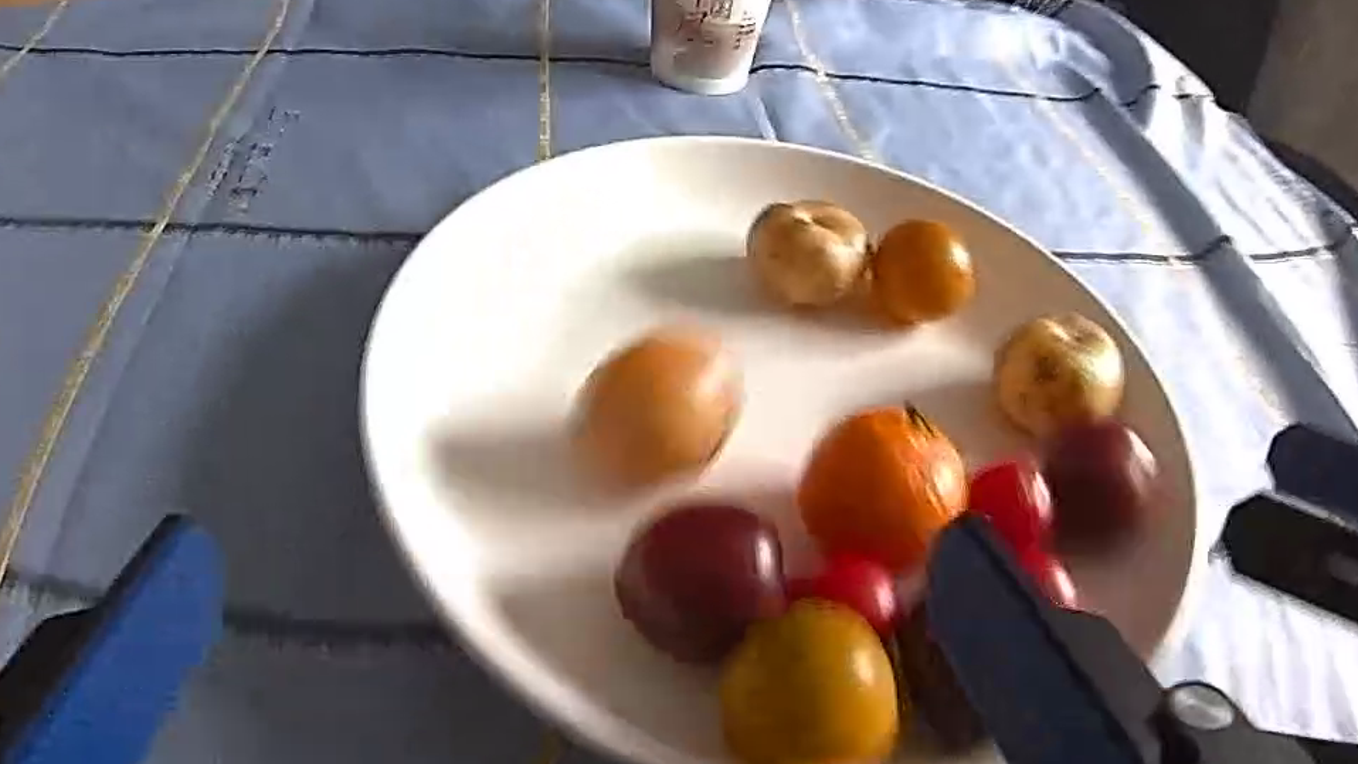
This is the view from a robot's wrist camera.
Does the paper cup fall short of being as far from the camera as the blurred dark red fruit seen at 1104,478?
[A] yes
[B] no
[B] no
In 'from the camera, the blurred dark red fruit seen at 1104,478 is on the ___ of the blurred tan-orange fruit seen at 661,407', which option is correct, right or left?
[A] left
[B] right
[B] right
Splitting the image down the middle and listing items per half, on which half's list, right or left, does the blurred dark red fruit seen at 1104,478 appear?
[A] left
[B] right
[B] right
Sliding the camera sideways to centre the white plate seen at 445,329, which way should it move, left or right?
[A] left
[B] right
[A] left
